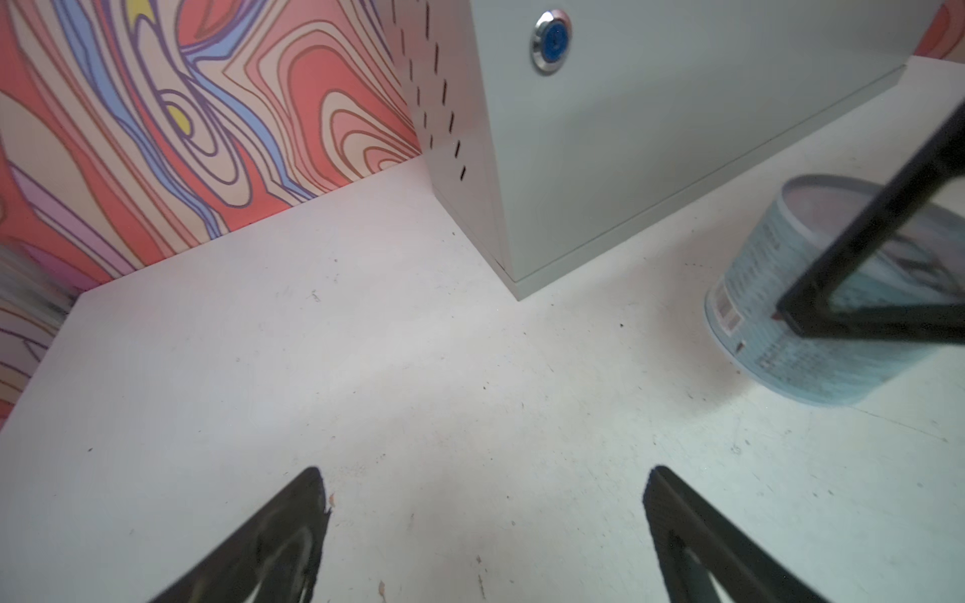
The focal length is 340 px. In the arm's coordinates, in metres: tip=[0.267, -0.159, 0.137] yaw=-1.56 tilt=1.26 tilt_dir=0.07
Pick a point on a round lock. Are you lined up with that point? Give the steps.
Round lock: at (554, 28)
Spot straight below the gripper: (521, 571)
Error right in the picture: about 0.049 m
Error up in the picture: about 0.188 m
Picture right, in the arm's axes = (cos(yaw), sin(yaw)) = (cos(-1.56), sin(-1.56)) = (0.011, -1.000)
Picture up, in the arm's axes = (-sin(yaw), cos(yaw)) = (1.000, 0.011)
Move = error right * picture right + error up * picture up = 0.049 * (0.011, -1.000) + 0.188 * (1.000, 0.011) = (0.189, -0.047) m
Target = tip + move = (0.267, -0.159) + (0.189, -0.047) = (0.456, -0.206) m
Length of the move = sqrt(0.189^2 + (-0.047)^2) = 0.195 m
Lined up (within 0.02 m)? 0.195 >= 0.02, so no
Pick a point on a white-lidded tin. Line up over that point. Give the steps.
White-lidded tin: at (822, 371)
Spot straight below the gripper: (521, 571)
Error right in the picture: about 0.130 m
Error up in the picture: about 0.043 m
Picture right, in the arm's axes = (cos(yaw), sin(yaw)) = (cos(-1.56), sin(-1.56)) = (0.011, -1.000)
Picture up, in the arm's axes = (-sin(yaw), cos(yaw)) = (1.000, 0.011)
Move = error right * picture right + error up * picture up = 0.130 * (0.011, -1.000) + 0.043 * (1.000, 0.011) = (0.044, -0.130) m
Target = tip + move = (0.267, -0.159) + (0.044, -0.130) = (0.311, -0.289) m
Length of the move = sqrt(0.044^2 + (-0.130)^2) = 0.137 m
Lined up already (within 0.02 m)? 0.137 >= 0.02, so no
